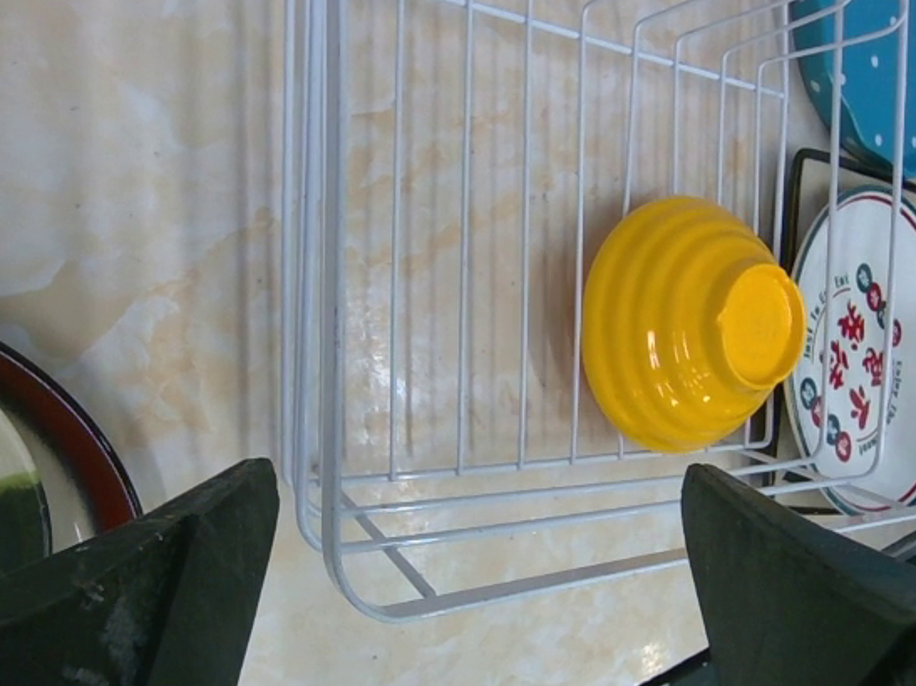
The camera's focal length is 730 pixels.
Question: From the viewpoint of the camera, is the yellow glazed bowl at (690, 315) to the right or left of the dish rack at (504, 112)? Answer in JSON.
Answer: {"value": "right"}

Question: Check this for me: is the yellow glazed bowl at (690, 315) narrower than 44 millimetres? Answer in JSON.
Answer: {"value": false}

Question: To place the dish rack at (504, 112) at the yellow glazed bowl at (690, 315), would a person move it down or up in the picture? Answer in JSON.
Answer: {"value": "down"}

